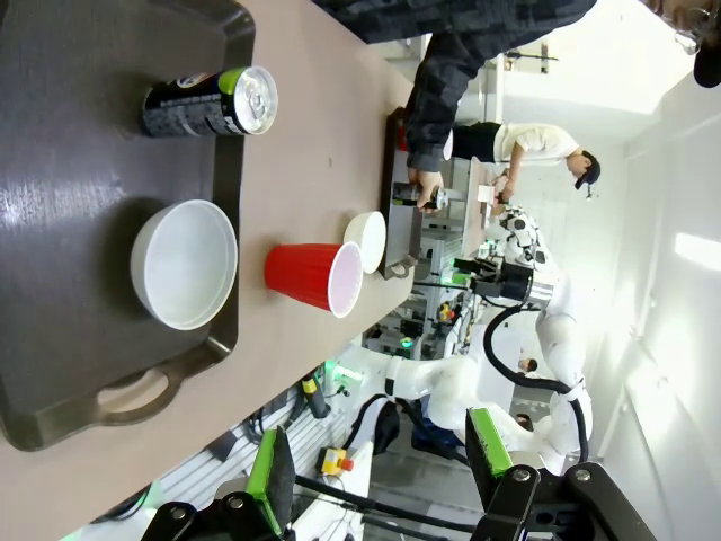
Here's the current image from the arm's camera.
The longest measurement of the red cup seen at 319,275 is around 130 mm.
